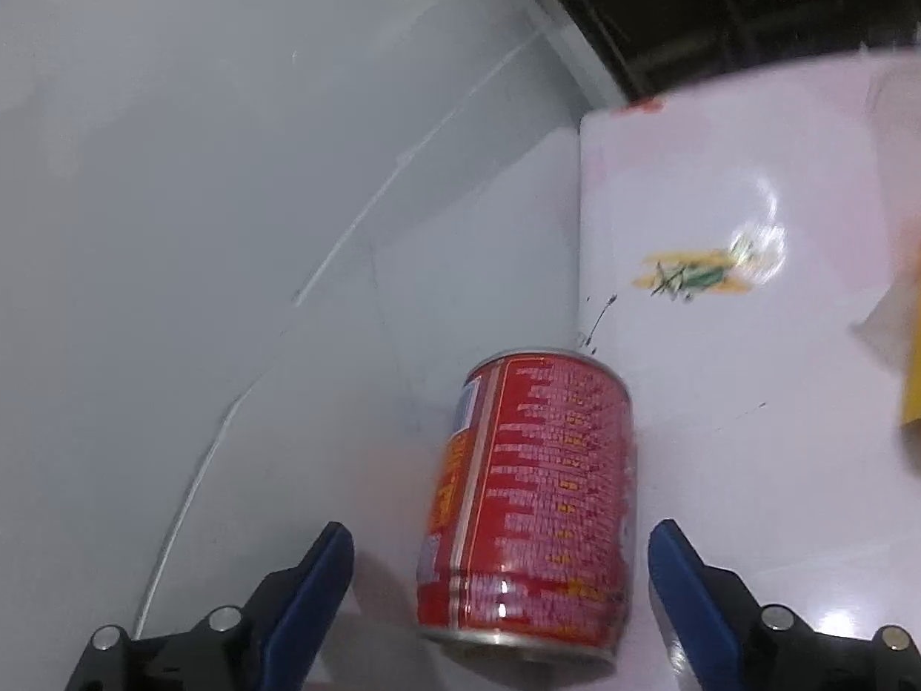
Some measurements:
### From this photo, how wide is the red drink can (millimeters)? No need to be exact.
about 59 mm

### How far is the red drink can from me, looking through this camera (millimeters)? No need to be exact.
about 108 mm

